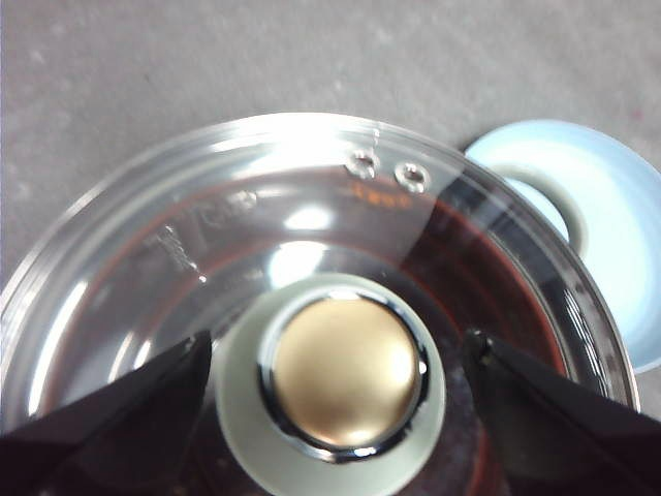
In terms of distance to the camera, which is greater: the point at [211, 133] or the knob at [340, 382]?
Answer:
The point at [211, 133], I'd say.
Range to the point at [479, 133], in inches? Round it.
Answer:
Its depth is about 16 inches.
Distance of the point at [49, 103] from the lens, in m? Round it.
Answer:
Roughly 0.37 meters.
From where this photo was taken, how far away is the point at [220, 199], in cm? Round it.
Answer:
22 centimeters, roughly.
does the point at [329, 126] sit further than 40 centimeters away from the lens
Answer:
no
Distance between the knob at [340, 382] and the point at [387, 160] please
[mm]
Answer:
They're about 134 millimeters apart.
